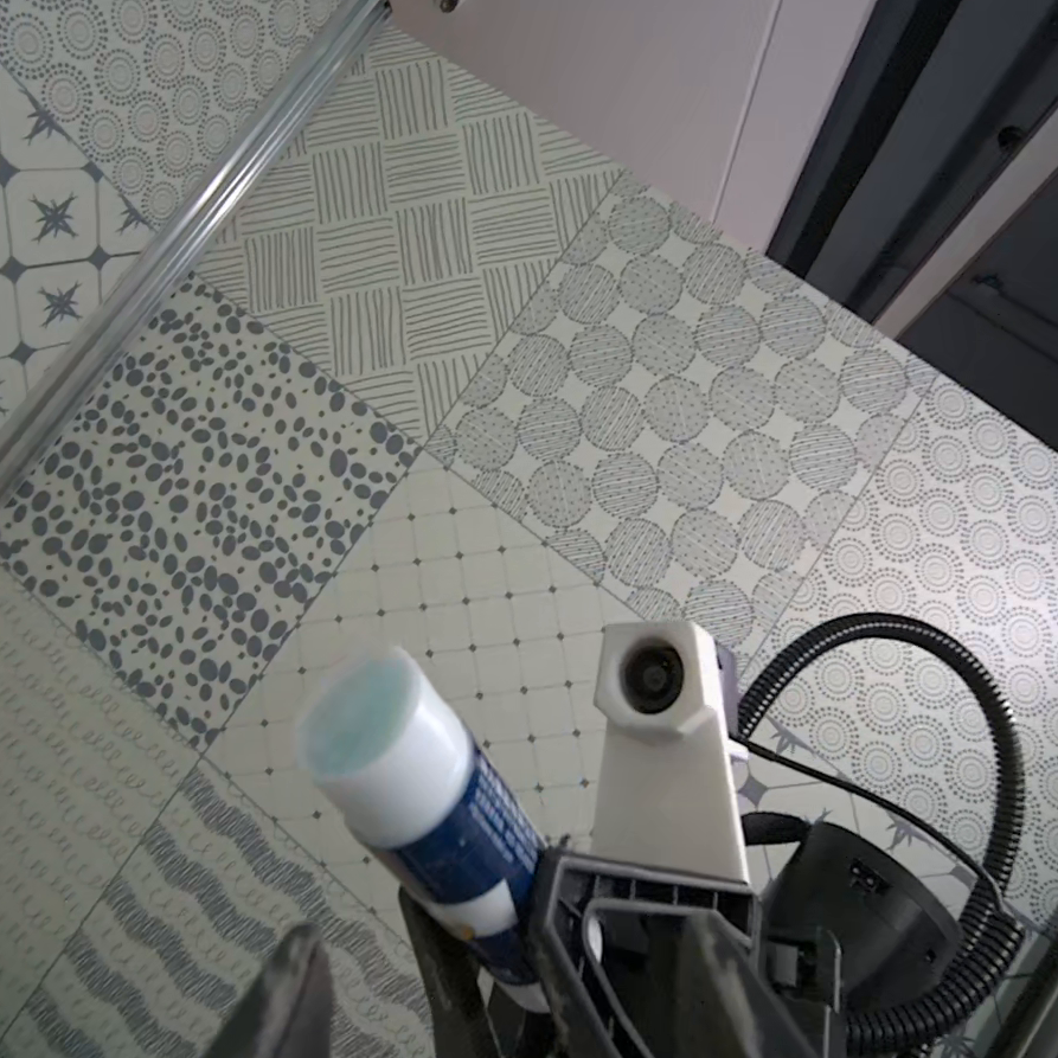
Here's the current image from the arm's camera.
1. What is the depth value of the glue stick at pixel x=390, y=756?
0.120 m
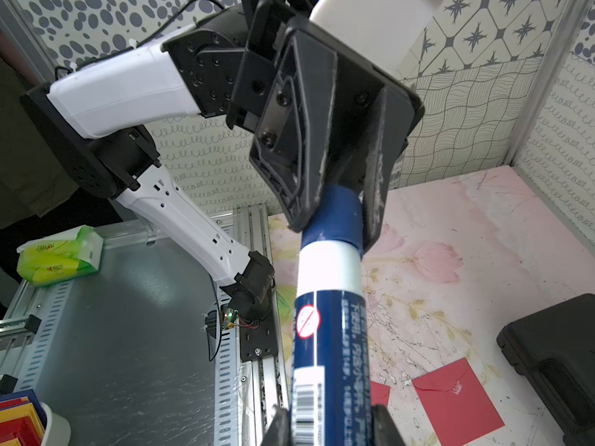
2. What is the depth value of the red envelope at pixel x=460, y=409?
0.490 m
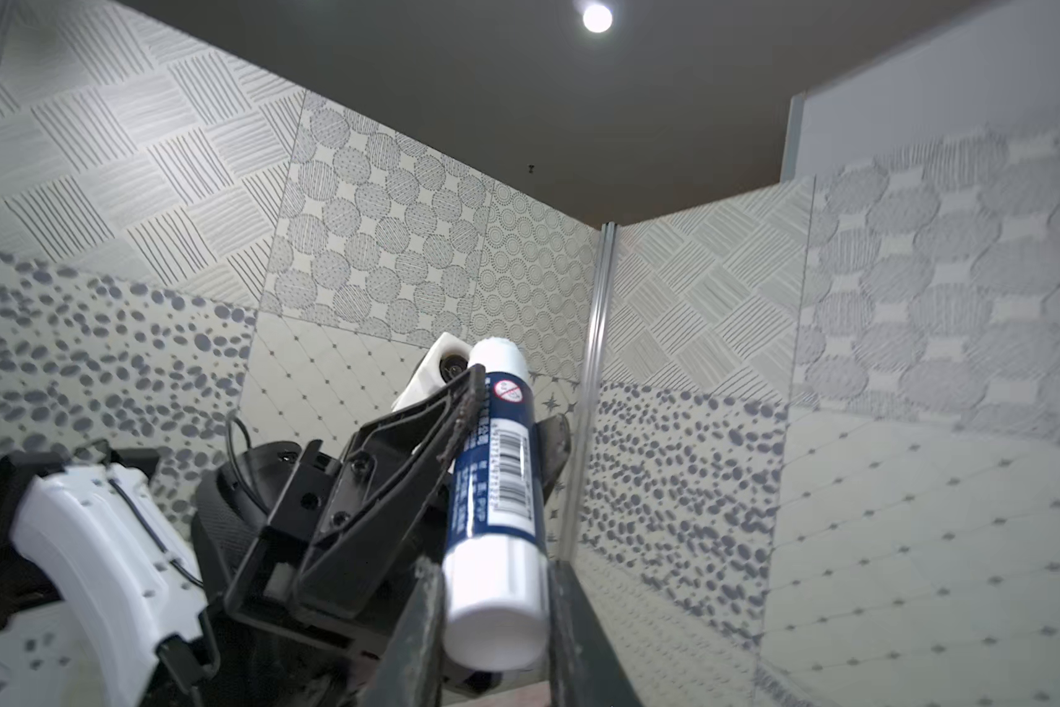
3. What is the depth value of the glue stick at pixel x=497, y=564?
0.083 m
